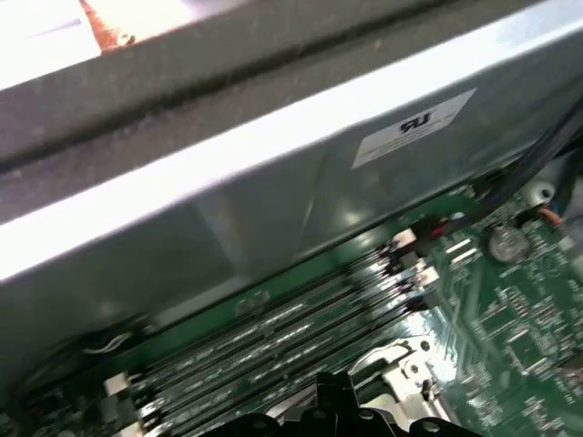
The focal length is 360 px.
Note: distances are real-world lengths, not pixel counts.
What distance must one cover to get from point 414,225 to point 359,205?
0.162 ft

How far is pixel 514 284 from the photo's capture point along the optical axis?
18.8cm

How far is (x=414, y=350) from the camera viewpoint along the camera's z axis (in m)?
0.172

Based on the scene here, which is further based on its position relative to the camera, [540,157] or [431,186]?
[431,186]

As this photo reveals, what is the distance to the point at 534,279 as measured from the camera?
0.622 ft

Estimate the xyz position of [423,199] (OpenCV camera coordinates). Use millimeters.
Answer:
(71, -13, 195)

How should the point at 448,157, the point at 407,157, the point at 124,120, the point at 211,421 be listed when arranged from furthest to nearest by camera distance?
the point at 211,421 → the point at 448,157 → the point at 407,157 → the point at 124,120

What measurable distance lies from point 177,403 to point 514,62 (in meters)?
0.173

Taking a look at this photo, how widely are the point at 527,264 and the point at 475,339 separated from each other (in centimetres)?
5.2

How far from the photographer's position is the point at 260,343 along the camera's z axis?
6.75 inches

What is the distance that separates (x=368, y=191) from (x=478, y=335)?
0.107 metres

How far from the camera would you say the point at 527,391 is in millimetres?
173

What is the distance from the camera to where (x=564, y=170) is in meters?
0.229

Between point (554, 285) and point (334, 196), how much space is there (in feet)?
0.501

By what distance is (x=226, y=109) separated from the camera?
3.8 cm

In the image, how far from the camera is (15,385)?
0.133 meters

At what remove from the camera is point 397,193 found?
15.6 cm

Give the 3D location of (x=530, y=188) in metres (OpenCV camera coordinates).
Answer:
(0.146, -0.021, 0.218)

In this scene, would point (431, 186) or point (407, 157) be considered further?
point (431, 186)

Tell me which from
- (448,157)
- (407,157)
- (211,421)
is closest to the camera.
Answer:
(407,157)

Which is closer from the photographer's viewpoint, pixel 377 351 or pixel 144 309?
pixel 144 309

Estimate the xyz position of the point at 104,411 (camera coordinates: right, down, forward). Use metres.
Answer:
(-0.083, 0.083, 0.157)

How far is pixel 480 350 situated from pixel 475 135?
112mm
